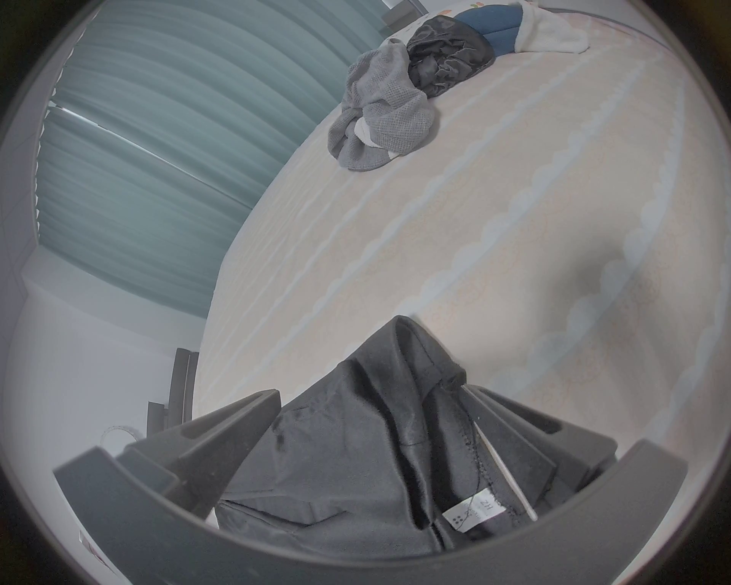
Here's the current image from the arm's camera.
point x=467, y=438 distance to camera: 8.4 cm.
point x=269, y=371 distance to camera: 24.3 cm.
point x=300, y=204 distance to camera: 39.0 cm.
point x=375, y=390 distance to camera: 11.8 cm.
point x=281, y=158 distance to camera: 113.0 cm.
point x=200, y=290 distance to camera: 174.3 cm.
